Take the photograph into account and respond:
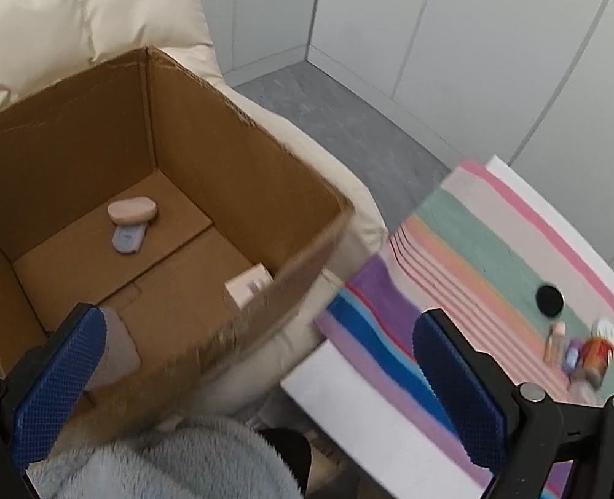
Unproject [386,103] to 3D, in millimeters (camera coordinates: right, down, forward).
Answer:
(306, -529, 1303)

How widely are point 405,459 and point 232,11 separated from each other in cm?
123.9

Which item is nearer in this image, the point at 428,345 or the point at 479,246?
the point at 428,345

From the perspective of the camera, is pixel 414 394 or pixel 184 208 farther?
pixel 184 208

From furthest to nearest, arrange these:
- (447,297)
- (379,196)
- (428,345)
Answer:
(379,196) > (447,297) > (428,345)

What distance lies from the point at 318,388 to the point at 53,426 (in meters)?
0.344

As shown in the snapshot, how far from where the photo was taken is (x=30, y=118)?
0.971 ft

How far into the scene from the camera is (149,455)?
0.263 m

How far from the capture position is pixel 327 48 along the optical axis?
4.412 feet

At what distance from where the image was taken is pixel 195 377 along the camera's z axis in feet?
0.913

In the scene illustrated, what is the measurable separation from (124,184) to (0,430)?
1.639ft

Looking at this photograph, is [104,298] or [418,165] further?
[418,165]

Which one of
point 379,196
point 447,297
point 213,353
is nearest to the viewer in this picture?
point 213,353

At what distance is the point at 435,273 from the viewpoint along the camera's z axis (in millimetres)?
482

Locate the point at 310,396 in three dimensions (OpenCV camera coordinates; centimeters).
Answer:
(0.7, 15.6, 38.2)

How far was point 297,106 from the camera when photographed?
129.8 centimetres

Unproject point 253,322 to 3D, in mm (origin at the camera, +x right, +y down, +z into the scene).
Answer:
(-40, 57, 287)

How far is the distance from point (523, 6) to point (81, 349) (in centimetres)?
112.0

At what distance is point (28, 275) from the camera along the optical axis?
15.63 inches

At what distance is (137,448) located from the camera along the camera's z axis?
0.272 meters

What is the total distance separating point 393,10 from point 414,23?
88 mm

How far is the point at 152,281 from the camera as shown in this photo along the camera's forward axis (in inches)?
17.51

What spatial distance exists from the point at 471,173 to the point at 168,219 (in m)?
0.489
